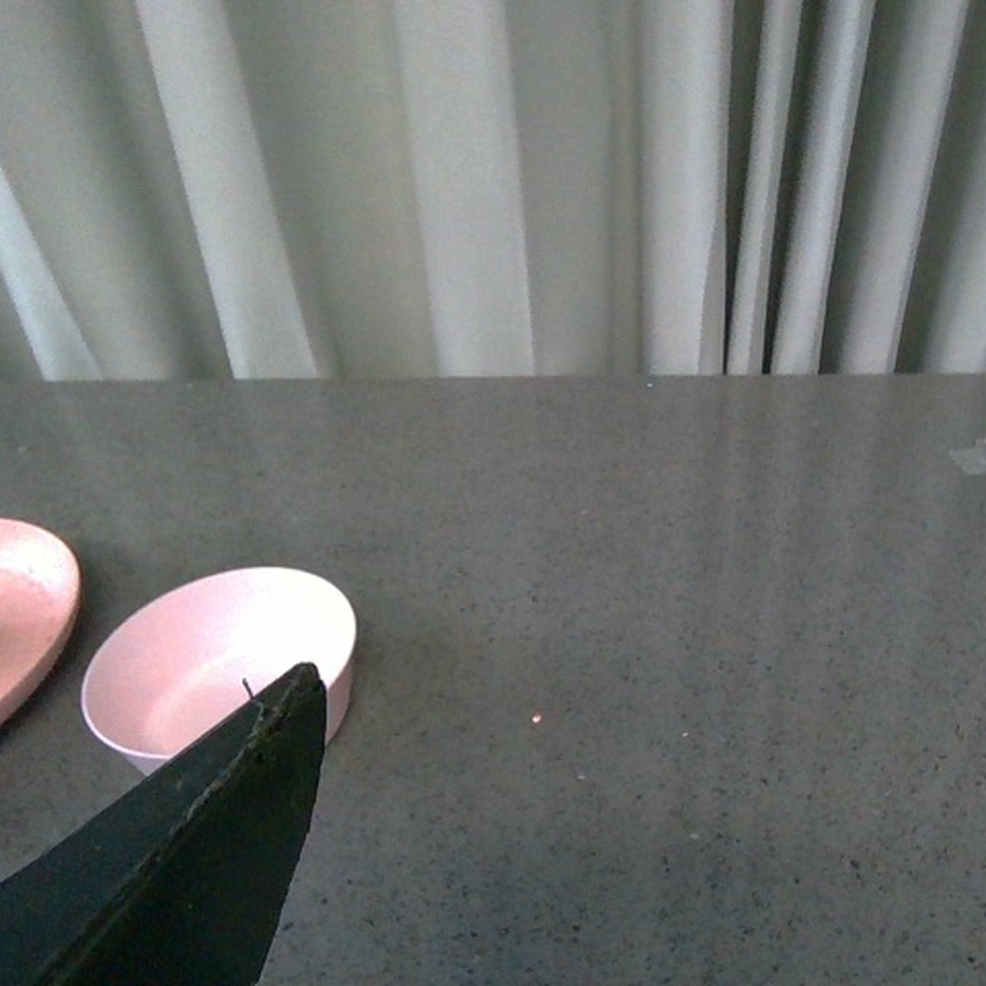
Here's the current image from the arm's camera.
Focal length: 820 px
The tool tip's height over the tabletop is 226 mm.
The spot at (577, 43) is 255 mm above the tabletop.
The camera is 301 mm above the tabletop.
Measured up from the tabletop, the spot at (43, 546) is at 22 mm.
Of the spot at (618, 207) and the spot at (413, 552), the spot at (413, 552) is lower.
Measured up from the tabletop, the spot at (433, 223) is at 133 mm.
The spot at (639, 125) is 200 mm above the tabletop.
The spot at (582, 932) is 0 mm above the tabletop.
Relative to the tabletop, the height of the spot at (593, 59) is 245 mm.
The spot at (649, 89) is 226 mm above the tabletop.
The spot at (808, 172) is 171 mm above the tabletop.
